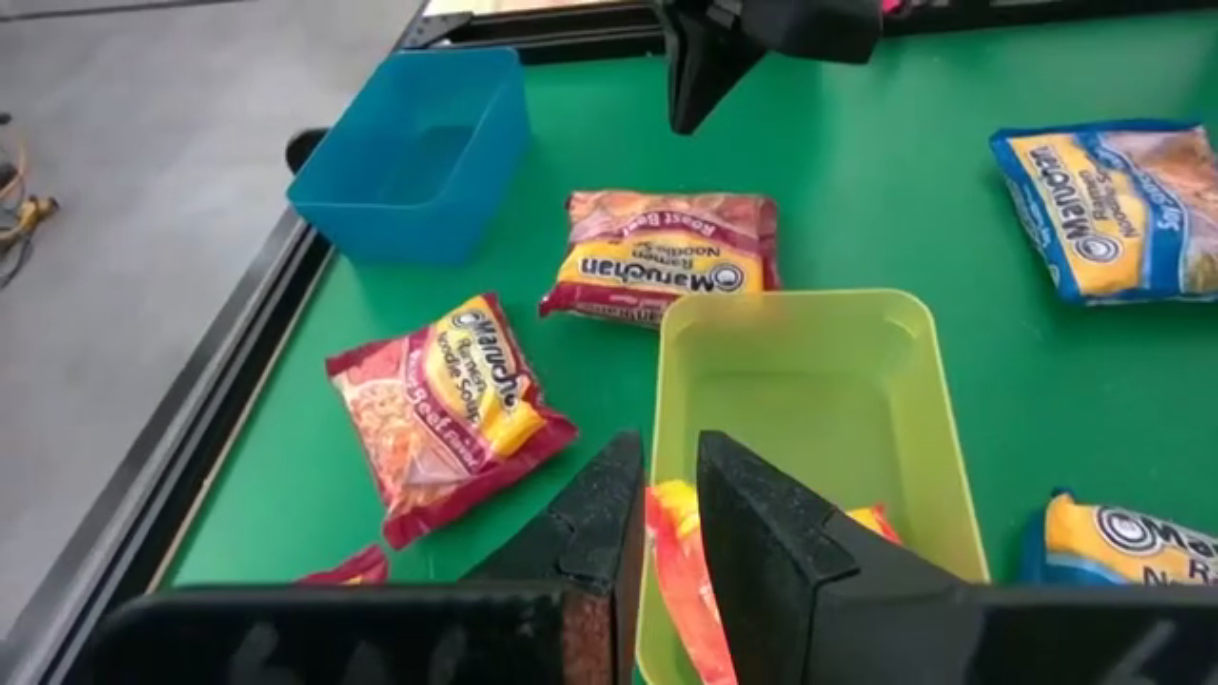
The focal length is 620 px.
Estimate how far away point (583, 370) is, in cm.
38.0
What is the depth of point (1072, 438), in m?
0.306
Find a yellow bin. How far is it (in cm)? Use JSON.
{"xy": [802, 371], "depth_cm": 34.5}
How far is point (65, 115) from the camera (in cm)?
256.8
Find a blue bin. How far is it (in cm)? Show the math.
Location: (404, 179)
Endpoints: (350, 258), (506, 50)
Span in the image = √((506 − 350)² + (258 − 50)²) = 260 px
True span ≈ 20.4 cm
Distance = focal length × true span ÷ span in the image = 620 × 20.4 ÷ 260 = 48.6 cm
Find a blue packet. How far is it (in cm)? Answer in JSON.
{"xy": [1110, 179], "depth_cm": 35.9}
